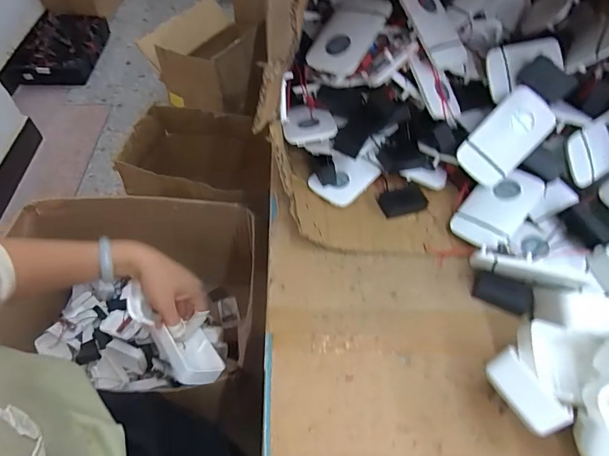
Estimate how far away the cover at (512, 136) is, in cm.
41.6
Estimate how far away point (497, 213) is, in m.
0.418
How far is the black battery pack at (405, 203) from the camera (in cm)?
45.5
